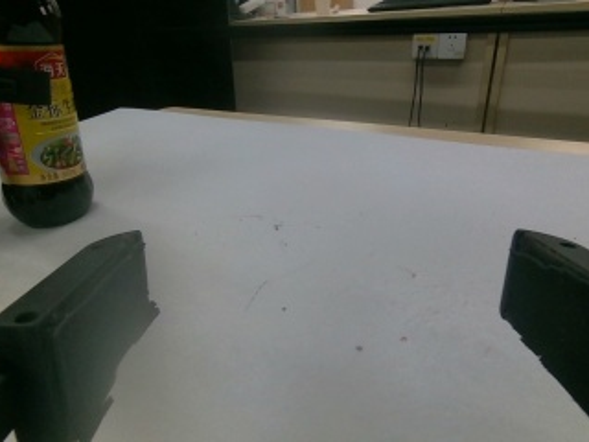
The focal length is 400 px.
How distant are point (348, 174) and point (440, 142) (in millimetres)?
123

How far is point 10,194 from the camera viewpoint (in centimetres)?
29.5

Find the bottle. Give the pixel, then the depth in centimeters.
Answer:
(28, 118), 27.6 centimeters

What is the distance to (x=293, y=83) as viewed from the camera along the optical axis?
5.475 feet

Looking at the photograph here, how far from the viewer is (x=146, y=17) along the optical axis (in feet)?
4.51

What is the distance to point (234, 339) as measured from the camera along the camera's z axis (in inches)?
7.76

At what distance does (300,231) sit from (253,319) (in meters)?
0.09

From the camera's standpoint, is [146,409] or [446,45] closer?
[146,409]

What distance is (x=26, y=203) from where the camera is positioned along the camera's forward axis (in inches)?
11.64

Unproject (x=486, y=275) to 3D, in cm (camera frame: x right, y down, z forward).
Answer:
(10.8, 3.1, 22.6)

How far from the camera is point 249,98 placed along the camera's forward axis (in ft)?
5.93

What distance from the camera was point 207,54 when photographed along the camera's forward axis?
4.689ft

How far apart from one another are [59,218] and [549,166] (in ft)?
1.35

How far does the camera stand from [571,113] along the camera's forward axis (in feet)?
4.26

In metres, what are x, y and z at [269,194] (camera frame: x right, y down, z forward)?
(-0.021, -0.023, 0.338)

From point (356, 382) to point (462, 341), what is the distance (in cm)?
5.6

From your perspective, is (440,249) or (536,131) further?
(536,131)

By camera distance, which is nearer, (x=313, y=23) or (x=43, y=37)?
(x=43, y=37)
